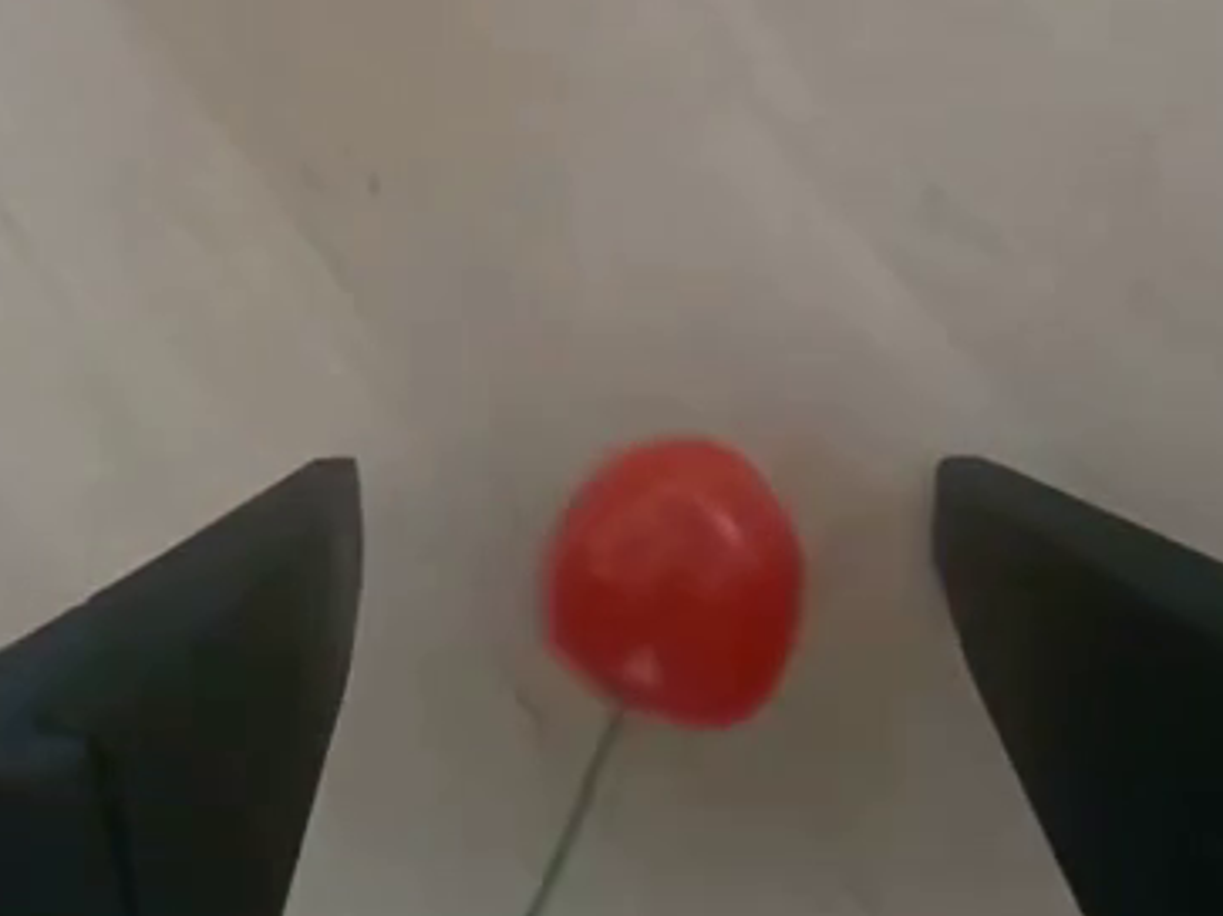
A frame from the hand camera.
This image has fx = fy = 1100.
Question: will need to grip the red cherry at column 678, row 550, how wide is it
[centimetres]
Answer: 2.4 centimetres

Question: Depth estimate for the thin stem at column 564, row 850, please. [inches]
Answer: 4.5 inches

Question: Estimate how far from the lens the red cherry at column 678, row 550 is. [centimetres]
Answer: 9.9 centimetres

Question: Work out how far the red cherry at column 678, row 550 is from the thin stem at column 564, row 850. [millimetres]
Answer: 38 millimetres

